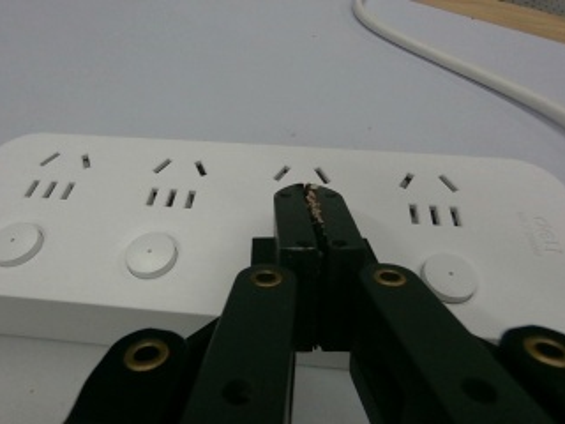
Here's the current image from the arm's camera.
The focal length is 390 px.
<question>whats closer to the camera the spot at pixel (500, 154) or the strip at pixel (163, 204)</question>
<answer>the strip at pixel (163, 204)</answer>
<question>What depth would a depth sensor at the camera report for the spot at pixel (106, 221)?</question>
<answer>approx. 11.6cm</answer>
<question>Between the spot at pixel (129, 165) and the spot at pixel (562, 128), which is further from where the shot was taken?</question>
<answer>the spot at pixel (562, 128)</answer>
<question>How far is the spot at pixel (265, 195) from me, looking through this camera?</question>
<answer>approx. 12.4cm</answer>
